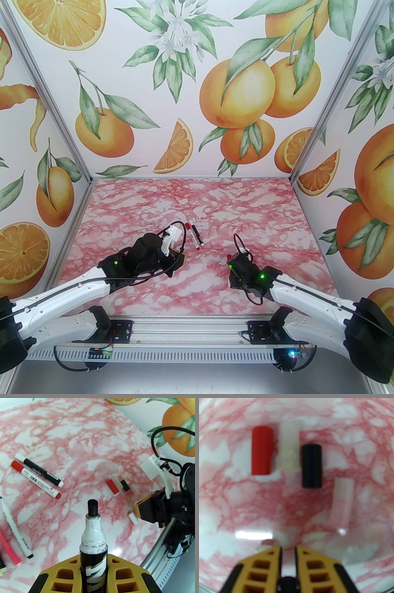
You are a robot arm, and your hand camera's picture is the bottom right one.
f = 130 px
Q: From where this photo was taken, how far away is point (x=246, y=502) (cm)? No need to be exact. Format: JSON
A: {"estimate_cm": 11}
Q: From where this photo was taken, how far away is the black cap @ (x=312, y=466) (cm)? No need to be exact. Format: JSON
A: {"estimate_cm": 8}
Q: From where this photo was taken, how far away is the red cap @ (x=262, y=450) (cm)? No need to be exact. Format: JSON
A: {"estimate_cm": 9}
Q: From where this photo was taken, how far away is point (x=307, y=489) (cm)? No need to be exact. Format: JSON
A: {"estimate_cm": 10}
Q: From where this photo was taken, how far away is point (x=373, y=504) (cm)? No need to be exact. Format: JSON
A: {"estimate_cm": 10}
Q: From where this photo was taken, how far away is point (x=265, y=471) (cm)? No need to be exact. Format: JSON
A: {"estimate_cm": 9}
